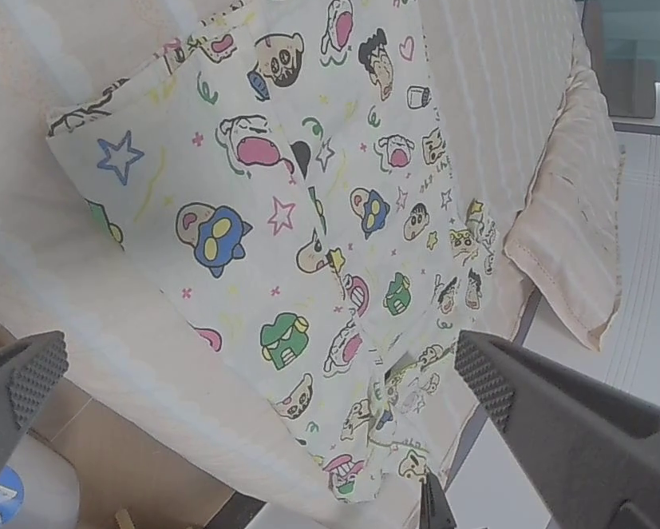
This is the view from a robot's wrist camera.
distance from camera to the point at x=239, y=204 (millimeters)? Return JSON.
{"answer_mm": 248}
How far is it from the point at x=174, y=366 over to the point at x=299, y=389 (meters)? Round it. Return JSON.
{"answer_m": 0.13}
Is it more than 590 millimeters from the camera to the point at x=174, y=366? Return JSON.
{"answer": false}
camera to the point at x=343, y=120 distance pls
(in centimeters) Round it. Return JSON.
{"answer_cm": 32}
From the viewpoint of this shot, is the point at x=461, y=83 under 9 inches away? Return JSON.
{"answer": false}
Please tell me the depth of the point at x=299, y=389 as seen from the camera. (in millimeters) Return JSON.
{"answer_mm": 363}
